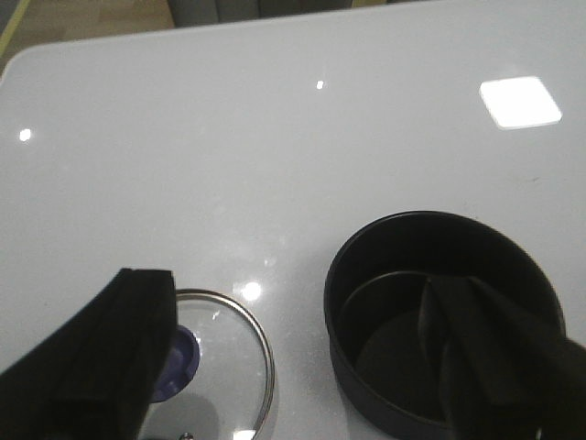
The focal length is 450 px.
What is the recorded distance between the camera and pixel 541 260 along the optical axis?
45.1cm

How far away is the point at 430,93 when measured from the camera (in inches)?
24.48

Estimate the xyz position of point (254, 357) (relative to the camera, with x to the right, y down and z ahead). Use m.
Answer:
(-0.036, 0.142, 0.404)

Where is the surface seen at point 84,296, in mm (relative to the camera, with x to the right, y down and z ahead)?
(-209, 97, 453)

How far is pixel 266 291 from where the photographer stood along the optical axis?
1.460 ft

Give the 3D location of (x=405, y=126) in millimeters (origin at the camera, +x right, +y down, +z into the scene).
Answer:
(144, -94, 583)

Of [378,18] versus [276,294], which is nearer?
[276,294]

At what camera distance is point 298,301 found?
0.437 m

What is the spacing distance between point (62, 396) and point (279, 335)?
14.16 inches

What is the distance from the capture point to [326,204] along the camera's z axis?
0.509 metres

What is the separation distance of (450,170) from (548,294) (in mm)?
222

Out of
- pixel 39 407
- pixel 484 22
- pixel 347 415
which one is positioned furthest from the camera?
pixel 484 22

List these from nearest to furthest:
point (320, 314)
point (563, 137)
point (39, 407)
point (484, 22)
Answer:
point (39, 407) < point (320, 314) < point (563, 137) < point (484, 22)

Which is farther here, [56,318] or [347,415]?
[56,318]

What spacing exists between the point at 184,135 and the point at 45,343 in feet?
1.760

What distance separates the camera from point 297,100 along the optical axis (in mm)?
629

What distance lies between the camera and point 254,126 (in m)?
0.600

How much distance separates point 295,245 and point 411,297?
128 millimetres

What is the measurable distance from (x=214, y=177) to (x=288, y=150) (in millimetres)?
99

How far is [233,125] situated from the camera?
60.4 centimetres

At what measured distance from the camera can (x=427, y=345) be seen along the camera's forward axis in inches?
4.10

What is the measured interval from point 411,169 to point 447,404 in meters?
0.466
